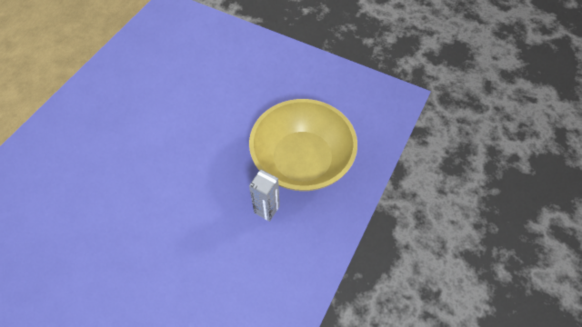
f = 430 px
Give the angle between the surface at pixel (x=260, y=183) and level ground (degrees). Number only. 1
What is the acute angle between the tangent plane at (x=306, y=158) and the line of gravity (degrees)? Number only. 90
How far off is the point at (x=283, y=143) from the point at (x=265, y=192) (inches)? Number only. 3.6
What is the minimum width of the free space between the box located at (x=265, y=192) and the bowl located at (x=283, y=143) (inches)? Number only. 0.2
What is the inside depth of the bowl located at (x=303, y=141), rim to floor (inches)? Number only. 1.0
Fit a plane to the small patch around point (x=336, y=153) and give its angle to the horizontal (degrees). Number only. 44
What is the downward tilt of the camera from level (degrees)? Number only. 60
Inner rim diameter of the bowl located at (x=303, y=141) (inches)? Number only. 3.6
